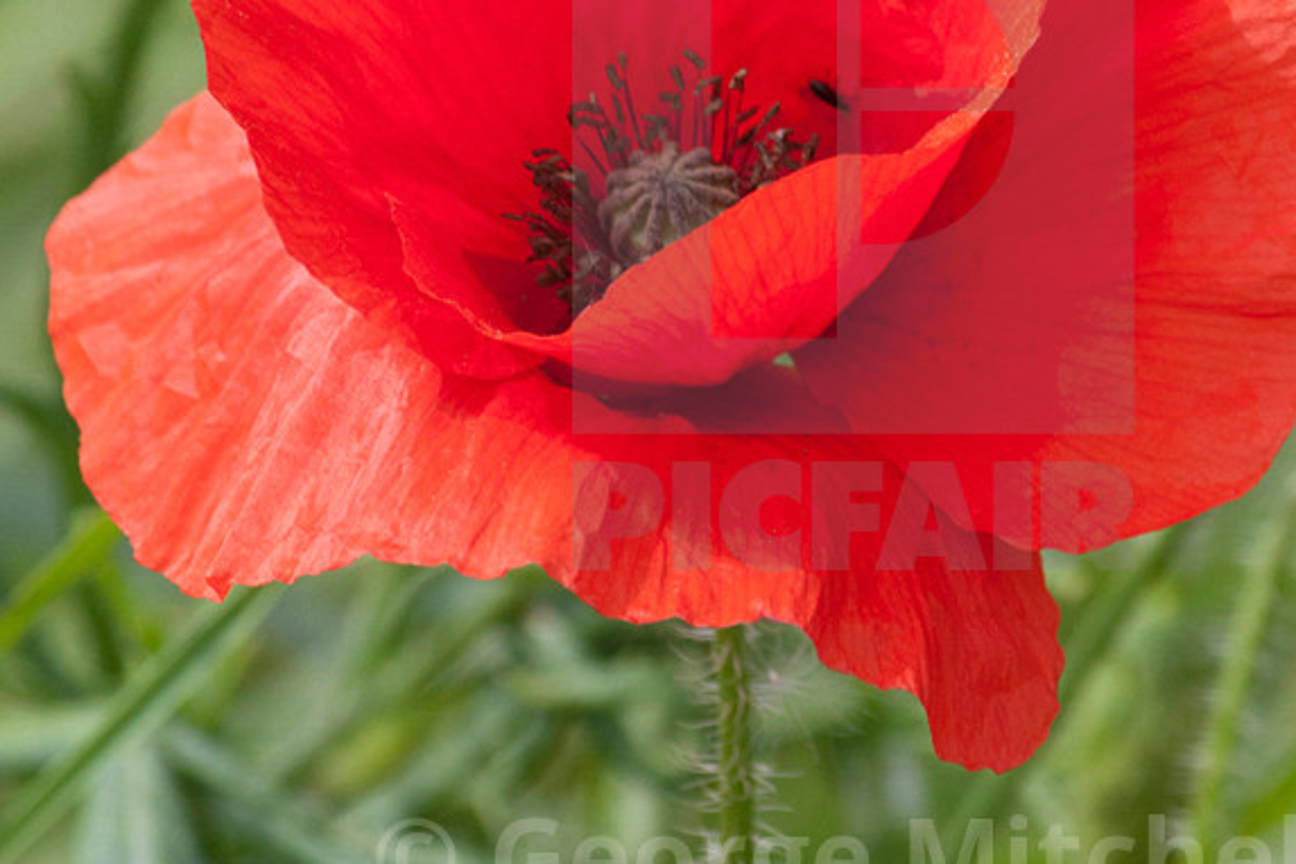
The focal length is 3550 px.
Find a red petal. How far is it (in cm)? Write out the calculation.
Pixel: (467, 462)
Edge pixels: (55, 295), (1050, 681)
Span in the image = √((1050 − 55)² + (681 − 295)²) = 1067 px
True span ≈ 5.3 cm
Depth = focal length × true span ÷ span in the image = 3550 × 5.3 ÷ 1067 = 17.6 cm
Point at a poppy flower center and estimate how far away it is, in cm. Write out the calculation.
Pixel: (648, 173)
Edge pixels: (532, 249), (774, 105)
Span in the image = √((774 − 532)² + (249 − 105)²) = 282 px
True span ≈ 1.6 cm
Depth = focal length × true span ÷ span in the image = 3550 × 1.6 ÷ 282 = 20.1 cm
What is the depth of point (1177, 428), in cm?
17.7
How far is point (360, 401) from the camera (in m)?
0.18
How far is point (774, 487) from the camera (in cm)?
17.3
